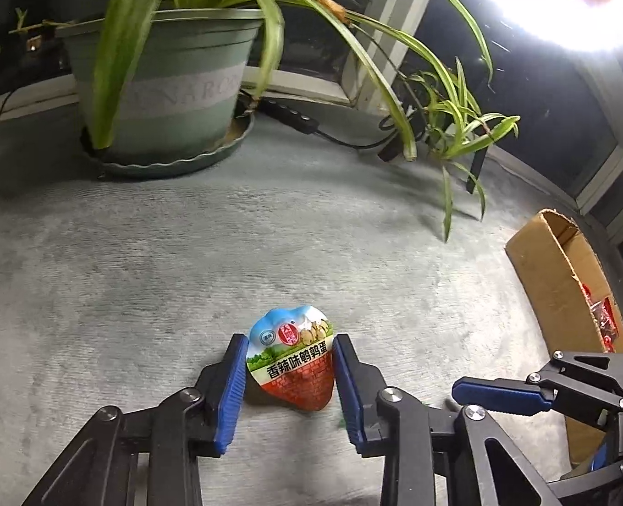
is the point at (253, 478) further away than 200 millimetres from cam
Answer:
no
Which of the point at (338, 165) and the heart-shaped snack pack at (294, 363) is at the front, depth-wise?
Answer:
the heart-shaped snack pack at (294, 363)
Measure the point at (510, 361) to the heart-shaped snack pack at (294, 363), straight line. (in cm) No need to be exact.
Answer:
around 18 centimetres
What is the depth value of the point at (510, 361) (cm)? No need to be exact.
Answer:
around 17 centimetres
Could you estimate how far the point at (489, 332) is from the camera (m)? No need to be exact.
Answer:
around 0.18 metres
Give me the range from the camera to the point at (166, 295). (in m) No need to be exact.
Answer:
around 0.13 metres
